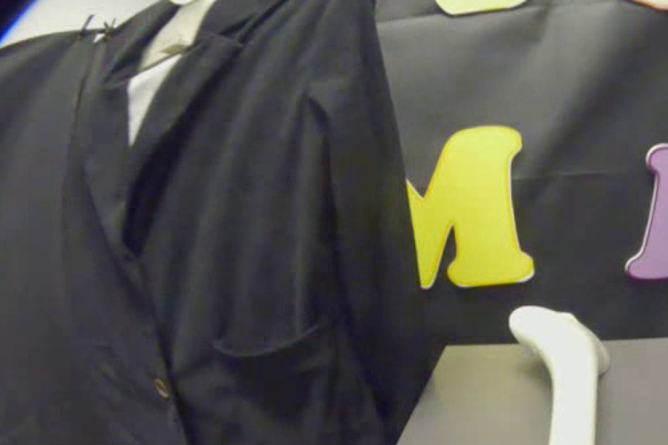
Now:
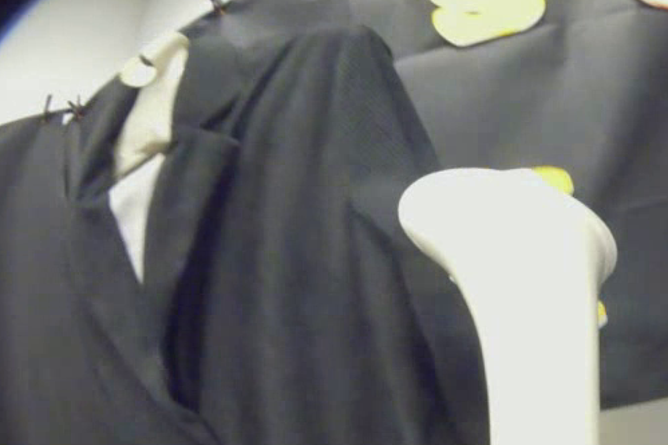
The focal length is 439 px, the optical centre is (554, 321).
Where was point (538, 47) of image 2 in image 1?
[520, 24]
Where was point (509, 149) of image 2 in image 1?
[473, 108]
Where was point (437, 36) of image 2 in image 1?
[434, 4]
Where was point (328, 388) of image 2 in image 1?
[244, 234]
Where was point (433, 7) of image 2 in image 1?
out of view
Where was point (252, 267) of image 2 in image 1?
[220, 136]
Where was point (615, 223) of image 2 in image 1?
[555, 185]
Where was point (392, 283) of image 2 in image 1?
[316, 154]
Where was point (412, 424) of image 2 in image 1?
[299, 270]
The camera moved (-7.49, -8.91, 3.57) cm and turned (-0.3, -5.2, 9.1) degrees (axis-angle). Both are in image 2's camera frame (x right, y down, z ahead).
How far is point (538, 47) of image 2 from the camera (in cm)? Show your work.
Match in image 1: (520, 24)
Lens distortion: too large to triangulate
Estimated depth ≈ 58.9 cm
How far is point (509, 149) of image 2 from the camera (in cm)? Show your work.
Match in image 1: (473, 108)
Lens distortion: too large to triangulate
Estimated depth ≈ 65.6 cm
